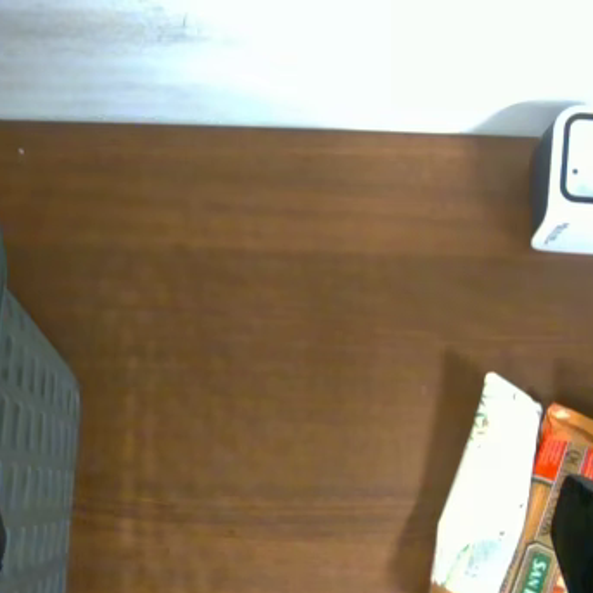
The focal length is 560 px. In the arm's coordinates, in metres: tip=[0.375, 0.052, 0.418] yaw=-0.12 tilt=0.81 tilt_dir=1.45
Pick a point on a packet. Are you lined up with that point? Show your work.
Packet: at (481, 519)
Going straight down, the gripper lands at: (279, 517)
Gap right in the image ≈ 0.169 m
Gap up in the image ≈ -0.002 m
Image right, in the arm's axes = (cos(yaw), sin(yaw)) = (cos(-0.12), sin(-0.12)) = (0.993, -0.120)
Image up, in the arm's axes = (-sin(yaw), cos(yaw)) = (0.120, 0.993)
Move = gap right × image right + gap up × image up = 0.169 × (0.993, -0.120) + (-0.002) × (0.120, 0.993) = (0.168, -0.022) m
Target = tip + move = (0.375, 0.052) + (0.168, -0.022) = (0.543, 0.030) m
Length of the move = √(0.168² + (-0.022)²) = 0.169 m
Lined up (within 0.02 m)? 0.169 ≥ 0.02, so no
